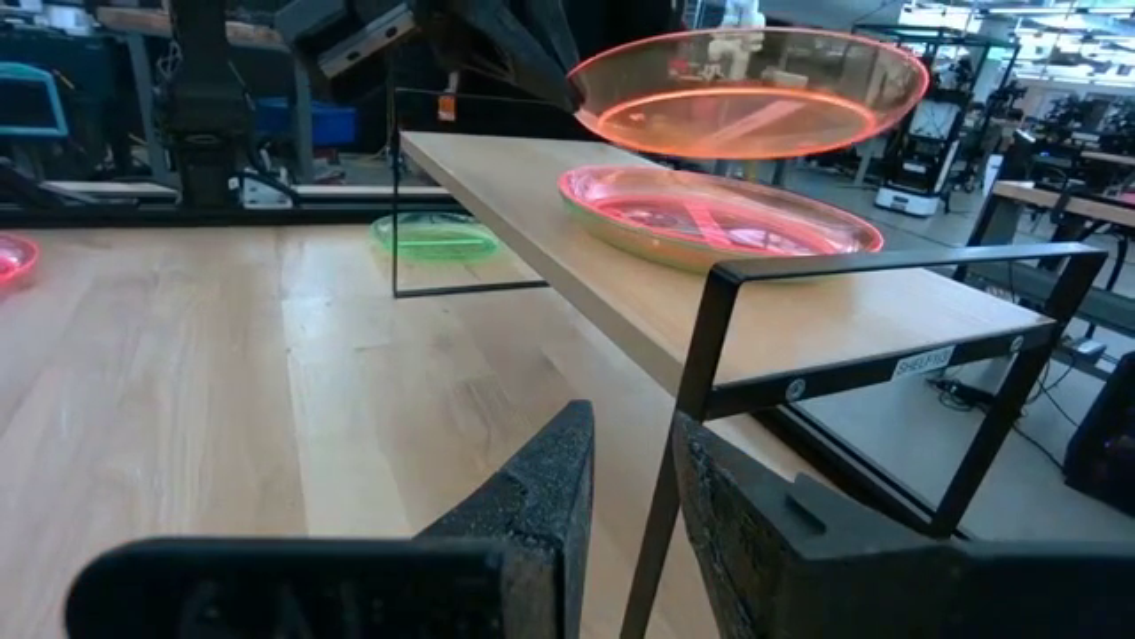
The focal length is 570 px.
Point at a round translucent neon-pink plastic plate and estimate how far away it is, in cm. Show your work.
Location: (722, 94)
Edges: (580, 94), (923, 94)
Apparent size = 923 - 580 = 343 px
Physical size ≈ 12.8 cm
Depth = focal length · physical size / apparent size = 570 · 12.8 / 343 = 21.3 cm
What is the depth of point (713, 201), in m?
0.33
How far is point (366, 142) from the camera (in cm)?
352.6
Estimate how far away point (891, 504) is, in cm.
33.3
